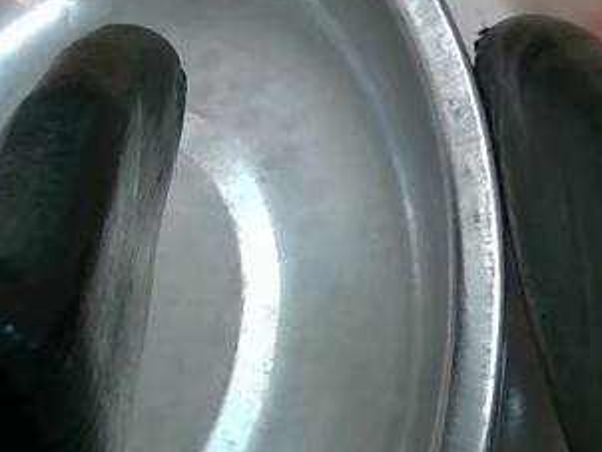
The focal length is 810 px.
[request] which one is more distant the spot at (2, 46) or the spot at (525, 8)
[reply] spot at (2, 46)
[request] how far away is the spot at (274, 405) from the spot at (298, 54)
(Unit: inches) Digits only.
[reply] 2.5
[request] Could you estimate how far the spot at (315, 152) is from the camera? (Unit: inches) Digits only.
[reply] 5.7
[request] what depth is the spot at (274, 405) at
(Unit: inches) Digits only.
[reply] 5.3
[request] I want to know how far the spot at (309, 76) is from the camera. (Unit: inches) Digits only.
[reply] 5.8
